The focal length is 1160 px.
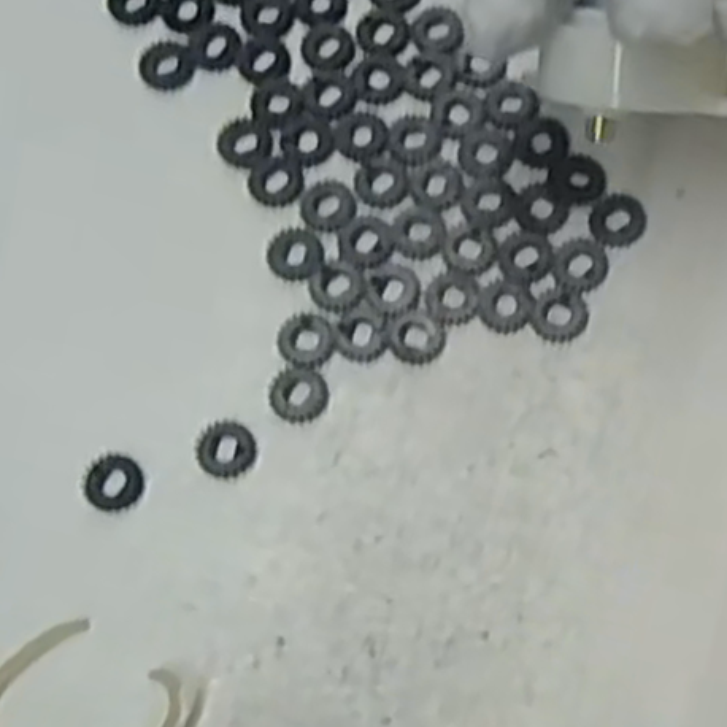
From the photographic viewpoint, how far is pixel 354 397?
0.716ft

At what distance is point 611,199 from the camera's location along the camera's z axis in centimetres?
22.0

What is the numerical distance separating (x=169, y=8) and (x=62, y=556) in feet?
0.367

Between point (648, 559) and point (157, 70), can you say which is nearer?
point (648, 559)

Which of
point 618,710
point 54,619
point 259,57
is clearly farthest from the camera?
point 259,57

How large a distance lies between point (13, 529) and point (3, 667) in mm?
25

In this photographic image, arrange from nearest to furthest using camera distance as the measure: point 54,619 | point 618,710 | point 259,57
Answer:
point 618,710, point 54,619, point 259,57

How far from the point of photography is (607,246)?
0.217 meters

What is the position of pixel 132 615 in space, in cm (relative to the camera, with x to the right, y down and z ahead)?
(-4.0, 4.5, 21.1)

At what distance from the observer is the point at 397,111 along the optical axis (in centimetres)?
23.4

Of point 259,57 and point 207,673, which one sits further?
point 259,57

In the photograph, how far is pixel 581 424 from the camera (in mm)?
207

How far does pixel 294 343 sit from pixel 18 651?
0.240ft

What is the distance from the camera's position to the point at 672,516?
200 millimetres

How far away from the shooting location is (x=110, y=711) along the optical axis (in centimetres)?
20.5

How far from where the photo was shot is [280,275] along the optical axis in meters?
0.227

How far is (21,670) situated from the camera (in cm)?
21.0

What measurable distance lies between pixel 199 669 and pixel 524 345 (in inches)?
3.24

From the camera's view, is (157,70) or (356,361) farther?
(157,70)

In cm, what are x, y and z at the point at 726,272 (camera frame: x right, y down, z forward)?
(6.9, -1.8, 21.5)

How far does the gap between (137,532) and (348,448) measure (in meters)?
0.041

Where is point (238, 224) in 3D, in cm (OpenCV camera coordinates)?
(-2.3, -2.6, 23.1)

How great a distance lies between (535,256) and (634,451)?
4.2 centimetres
